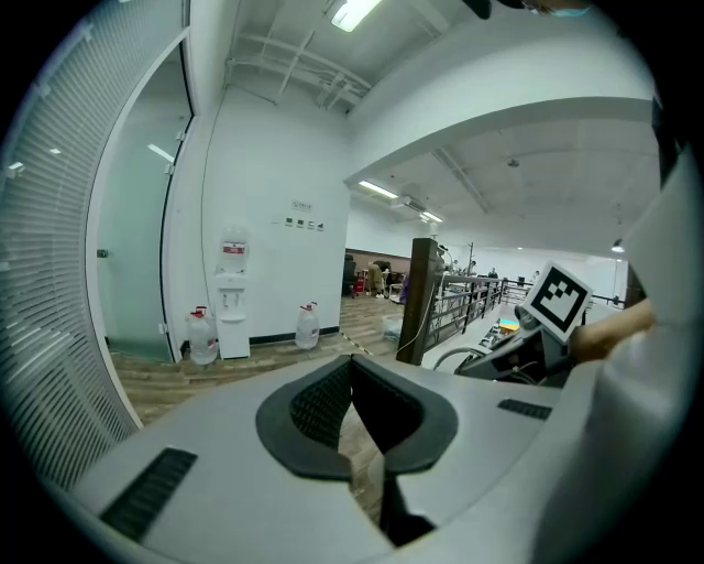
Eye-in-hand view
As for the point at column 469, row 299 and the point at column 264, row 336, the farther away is the point at column 469, row 299.
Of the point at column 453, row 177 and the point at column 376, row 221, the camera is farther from the point at column 376, row 221.
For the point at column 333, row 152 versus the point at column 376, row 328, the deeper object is the point at column 376, row 328.
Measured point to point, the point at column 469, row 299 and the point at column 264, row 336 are 287 cm apart.
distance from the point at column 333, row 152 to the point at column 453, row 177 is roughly 317 cm
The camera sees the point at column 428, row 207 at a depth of 486 cm.
